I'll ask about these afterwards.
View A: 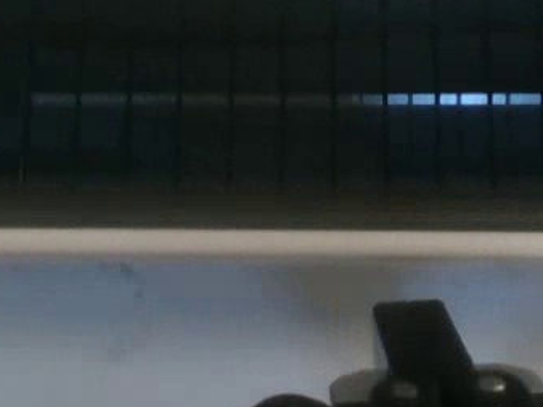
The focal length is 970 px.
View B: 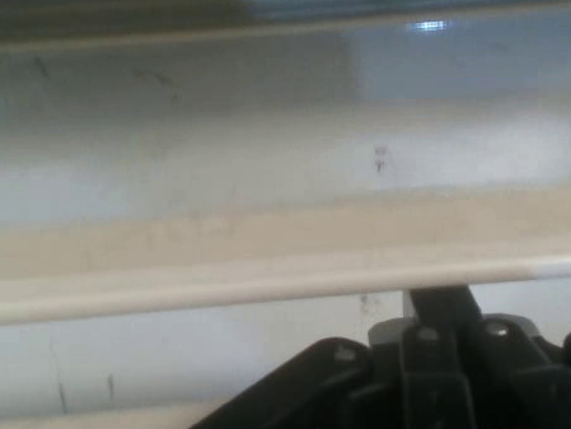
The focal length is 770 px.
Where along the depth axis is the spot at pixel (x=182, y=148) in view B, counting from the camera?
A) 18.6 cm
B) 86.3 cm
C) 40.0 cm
C
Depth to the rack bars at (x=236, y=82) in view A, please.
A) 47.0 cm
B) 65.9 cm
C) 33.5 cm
A
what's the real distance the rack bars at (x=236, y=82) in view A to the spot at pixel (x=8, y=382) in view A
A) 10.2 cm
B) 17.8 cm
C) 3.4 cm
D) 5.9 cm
B
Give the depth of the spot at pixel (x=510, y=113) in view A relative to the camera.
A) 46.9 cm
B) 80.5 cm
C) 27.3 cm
A
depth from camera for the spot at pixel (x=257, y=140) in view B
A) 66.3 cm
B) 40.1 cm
B
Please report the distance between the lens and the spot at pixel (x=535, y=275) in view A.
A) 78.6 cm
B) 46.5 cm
B
